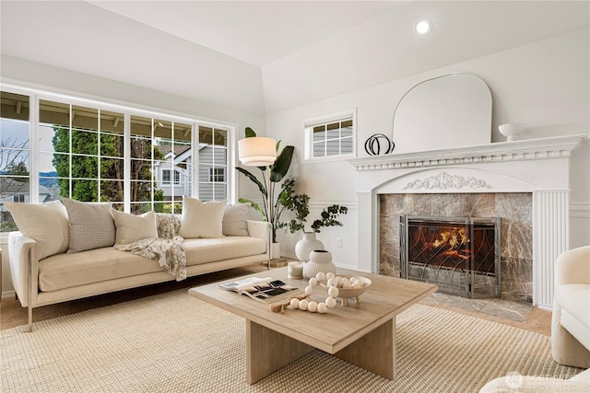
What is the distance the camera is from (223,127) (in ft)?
16.4

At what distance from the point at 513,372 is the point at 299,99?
407 cm

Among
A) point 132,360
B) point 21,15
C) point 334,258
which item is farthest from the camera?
point 334,258

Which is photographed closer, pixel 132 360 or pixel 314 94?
pixel 132 360

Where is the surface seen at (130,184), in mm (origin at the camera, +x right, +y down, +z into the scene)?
(-2062, -150, 4016)

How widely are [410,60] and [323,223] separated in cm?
217

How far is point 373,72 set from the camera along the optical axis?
3.87 metres

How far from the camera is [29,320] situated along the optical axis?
2.31m

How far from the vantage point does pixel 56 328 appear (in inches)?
93.1

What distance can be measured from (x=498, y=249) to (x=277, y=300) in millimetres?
2417

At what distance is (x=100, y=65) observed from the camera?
3553 mm

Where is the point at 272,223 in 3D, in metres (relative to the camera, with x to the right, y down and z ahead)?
(-0.36, 0.42, 5.04)

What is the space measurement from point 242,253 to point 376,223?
65.5 inches

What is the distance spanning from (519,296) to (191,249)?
3.15m

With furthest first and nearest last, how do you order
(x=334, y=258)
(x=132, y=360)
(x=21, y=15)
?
(x=334, y=258)
(x=21, y=15)
(x=132, y=360)

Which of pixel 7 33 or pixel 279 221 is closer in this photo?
pixel 7 33

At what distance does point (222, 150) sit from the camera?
16.5ft

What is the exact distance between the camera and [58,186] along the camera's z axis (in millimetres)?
3490

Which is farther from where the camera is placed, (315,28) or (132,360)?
(315,28)

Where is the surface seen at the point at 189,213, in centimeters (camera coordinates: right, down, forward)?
(-129, 21, 392)

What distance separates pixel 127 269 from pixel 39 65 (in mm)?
2332

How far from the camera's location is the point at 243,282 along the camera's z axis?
212 cm

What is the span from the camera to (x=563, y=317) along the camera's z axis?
175 cm
